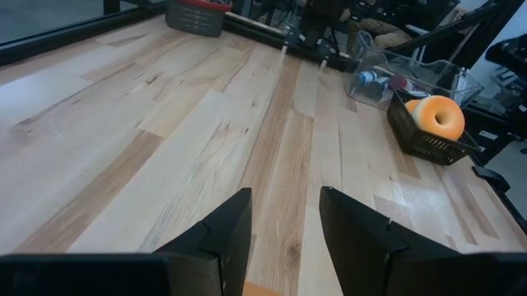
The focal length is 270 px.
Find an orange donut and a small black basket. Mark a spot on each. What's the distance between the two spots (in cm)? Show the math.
Orange donut: pixel (438, 114), depth ≈ 42.7 cm
Small black basket: pixel (422, 144), depth ≈ 42.9 cm
Offset in the image plane ≈ 5.4 cm
Depth offset = 42.9 - 42.7 = 0.2 cm
Distance = √(offset in the image plane² + depth offset²) = √(5.4² + 0.2²) = 5.4 cm
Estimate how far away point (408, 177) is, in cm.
39.6
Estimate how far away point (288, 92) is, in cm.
50.2
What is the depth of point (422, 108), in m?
0.42
